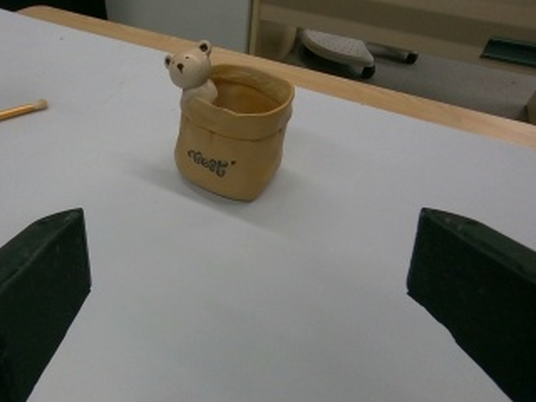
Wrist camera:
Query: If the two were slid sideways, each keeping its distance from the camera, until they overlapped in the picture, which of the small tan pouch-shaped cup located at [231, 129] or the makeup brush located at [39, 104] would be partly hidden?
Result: the makeup brush
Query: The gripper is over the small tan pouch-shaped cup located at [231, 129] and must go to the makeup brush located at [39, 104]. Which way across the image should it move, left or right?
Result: left
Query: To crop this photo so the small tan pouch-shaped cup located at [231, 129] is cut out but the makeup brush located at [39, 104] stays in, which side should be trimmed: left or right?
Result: right
